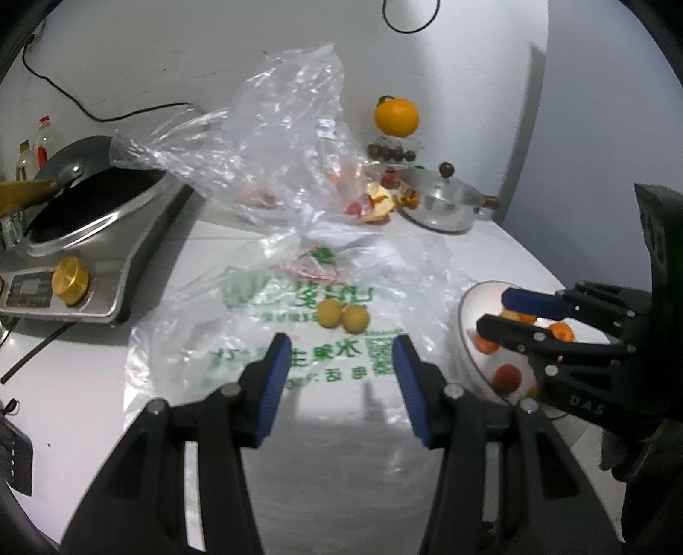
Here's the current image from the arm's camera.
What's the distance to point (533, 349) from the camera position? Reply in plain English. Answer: Point (533, 349) sits 11.2 centimetres from the camera.
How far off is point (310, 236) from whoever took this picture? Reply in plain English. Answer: The camera is separated from point (310, 236) by 26.4 centimetres.
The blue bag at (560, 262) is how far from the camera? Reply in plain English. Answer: The camera can't see the blue bag from here.
